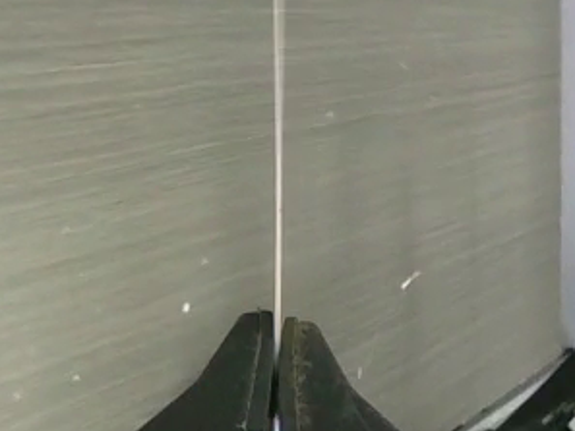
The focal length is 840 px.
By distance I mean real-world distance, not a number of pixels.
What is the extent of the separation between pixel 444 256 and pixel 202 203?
0.282 meters

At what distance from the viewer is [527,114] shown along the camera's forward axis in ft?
2.624

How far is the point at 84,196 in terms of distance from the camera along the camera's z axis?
0.434 meters

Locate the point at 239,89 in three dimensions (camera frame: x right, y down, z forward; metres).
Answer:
(-0.030, -0.077, 0.510)

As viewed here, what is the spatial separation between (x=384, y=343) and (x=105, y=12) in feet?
1.117

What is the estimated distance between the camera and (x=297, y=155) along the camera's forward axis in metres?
0.556

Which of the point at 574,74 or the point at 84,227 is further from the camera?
the point at 574,74

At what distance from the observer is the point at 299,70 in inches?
21.71

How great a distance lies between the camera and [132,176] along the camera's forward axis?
1.499ft

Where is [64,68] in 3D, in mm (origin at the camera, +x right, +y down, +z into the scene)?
(-112, -74, 420)

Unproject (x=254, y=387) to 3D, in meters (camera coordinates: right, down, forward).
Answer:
(-0.004, 0.021, 0.103)

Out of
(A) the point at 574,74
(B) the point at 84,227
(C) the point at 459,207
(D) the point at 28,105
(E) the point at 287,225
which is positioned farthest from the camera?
(A) the point at 574,74

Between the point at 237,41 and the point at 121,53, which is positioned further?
the point at 237,41

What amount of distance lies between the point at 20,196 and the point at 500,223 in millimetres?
495

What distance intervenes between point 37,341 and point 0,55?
5.58 inches

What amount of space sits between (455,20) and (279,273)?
283 millimetres

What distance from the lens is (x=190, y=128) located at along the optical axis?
48.4cm

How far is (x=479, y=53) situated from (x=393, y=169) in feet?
0.519

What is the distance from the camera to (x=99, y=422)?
1.482 feet

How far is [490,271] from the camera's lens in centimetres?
76.8

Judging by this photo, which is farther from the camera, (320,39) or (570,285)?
(570,285)

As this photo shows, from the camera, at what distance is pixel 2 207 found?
40.1cm

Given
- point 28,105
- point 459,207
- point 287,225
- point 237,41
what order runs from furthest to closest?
point 459,207 → point 287,225 → point 237,41 → point 28,105
